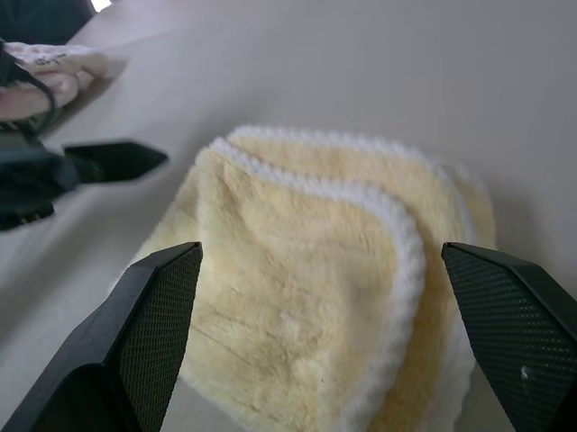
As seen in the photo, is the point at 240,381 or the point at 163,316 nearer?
the point at 163,316

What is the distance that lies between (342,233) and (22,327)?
0.25 metres

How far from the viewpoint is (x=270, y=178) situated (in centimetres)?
18.5

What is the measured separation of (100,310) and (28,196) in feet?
0.46

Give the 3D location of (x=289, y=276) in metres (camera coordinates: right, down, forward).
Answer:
(0.003, 0.028, 0.164)

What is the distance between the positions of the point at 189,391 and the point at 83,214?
0.662ft

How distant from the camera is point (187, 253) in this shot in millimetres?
92

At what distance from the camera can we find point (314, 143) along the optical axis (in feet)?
0.58

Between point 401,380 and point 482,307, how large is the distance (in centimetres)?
4.3

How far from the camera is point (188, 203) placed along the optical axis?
22.2cm

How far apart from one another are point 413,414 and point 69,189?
0.583ft

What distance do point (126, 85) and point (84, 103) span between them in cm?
7.1

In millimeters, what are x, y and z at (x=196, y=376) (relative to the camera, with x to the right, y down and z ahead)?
(-38, 70, 154)

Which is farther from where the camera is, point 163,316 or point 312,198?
point 312,198

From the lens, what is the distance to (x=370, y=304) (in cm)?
13.3

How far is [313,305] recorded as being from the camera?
151 millimetres

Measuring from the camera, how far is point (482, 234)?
134 millimetres

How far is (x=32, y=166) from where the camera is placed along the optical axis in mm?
164

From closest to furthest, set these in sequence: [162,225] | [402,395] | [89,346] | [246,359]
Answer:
1. [89,346]
2. [402,395]
3. [246,359]
4. [162,225]

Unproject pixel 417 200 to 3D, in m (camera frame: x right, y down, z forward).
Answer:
(0.052, -0.007, 0.138)

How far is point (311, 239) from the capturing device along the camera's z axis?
0.543 feet

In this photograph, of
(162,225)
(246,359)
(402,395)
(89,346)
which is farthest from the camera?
(162,225)

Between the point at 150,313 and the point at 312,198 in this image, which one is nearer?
the point at 150,313
